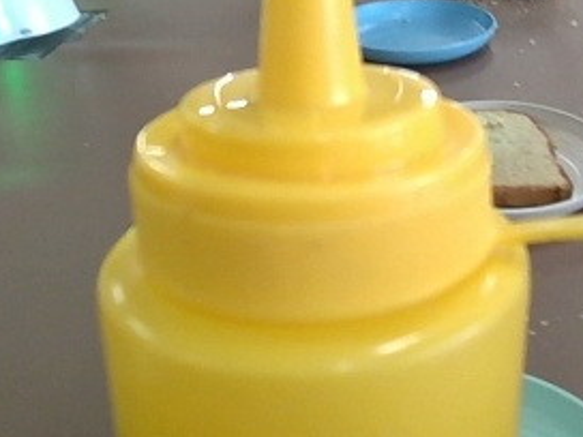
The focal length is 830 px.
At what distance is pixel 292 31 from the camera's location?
0.273 feet

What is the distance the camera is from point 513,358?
0.297 feet

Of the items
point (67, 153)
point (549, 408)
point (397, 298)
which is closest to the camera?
point (397, 298)

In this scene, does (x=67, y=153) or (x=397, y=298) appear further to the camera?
(x=67, y=153)

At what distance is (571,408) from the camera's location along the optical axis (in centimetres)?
42.4

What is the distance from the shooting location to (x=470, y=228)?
8.4cm

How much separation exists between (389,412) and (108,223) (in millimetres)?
614

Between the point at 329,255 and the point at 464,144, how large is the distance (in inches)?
0.77

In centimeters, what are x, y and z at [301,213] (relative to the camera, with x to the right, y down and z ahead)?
(0.1, -0.1, 7.7)

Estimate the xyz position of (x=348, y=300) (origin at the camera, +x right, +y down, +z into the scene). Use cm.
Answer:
(0.6, 0.8, 7.9)

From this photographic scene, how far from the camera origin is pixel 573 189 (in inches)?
24.71

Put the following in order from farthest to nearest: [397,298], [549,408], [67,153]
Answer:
[67,153], [549,408], [397,298]

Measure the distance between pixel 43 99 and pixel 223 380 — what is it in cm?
87.2

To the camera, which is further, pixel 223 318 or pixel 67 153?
pixel 67 153

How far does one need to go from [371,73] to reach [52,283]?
54.8 cm

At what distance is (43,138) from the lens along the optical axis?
819 millimetres

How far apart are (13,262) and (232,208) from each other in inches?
23.38

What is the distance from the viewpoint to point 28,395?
1.696ft

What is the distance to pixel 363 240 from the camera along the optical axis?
78 mm

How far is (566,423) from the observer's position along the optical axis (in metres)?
0.42

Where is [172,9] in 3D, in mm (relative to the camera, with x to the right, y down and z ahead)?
(-162, -290, 1155)

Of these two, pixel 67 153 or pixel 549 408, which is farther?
pixel 67 153
